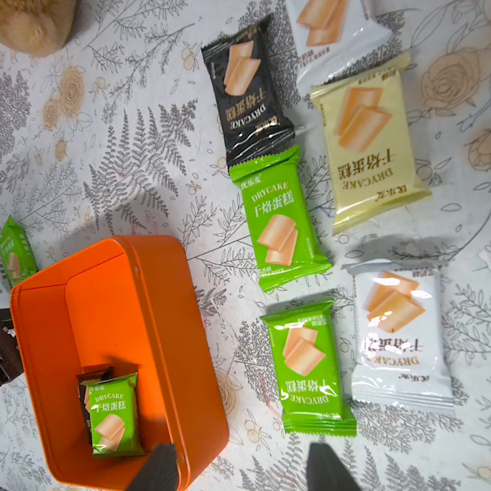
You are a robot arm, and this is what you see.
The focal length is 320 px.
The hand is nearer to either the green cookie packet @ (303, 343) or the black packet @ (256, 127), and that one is the green cookie packet.
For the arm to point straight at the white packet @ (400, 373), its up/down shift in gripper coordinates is 3.9cm down.
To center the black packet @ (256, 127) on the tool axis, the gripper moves 0.8cm right and 8.0cm up.
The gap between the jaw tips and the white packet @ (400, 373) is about 12.7cm.
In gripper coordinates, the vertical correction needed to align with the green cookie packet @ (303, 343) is 3.8cm down.
